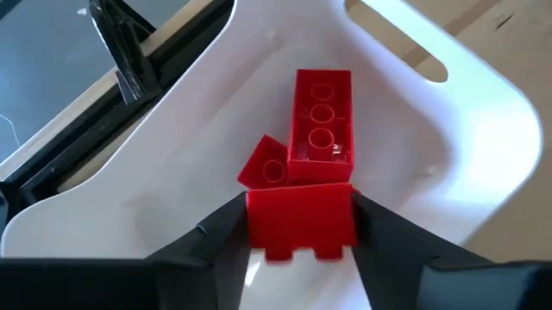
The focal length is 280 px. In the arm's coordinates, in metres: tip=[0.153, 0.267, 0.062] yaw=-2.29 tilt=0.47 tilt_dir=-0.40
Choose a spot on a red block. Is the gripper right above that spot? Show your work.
Red block: pixel (321, 160)
Spot straight below the gripper: (303, 206)
Error right in the image ~ 0.006 m
Error up in the image ~ 0.020 m
Image right, in the arm's axes = (cos(yaw), sin(yaw)) = (cos(-2.29), sin(-2.29)) = (-0.659, -0.752)
Image up, in the arm's axes = (-sin(yaw), cos(yaw)) = (0.752, -0.659)
Move = error right * image right + error up * image up = 0.006 * (-0.659, -0.752) + 0.020 * (0.752, -0.659) = (0.011, -0.018) m
Target = tip + move = (0.153, 0.267) + (0.011, -0.018) = (0.164, 0.249) m
Length of the move = sqrt(0.011**2 + (-0.018)**2) = 0.021 m
Lined up (within 0.02 m)? 0.021 >= 0.02, so no
